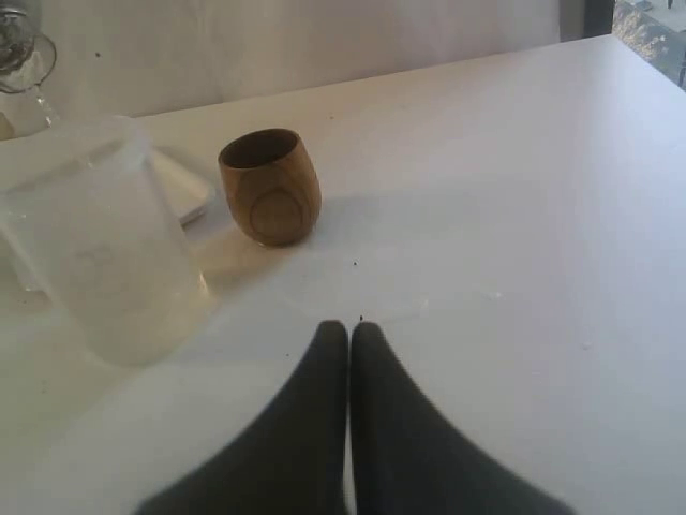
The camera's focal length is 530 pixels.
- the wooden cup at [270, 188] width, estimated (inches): 3
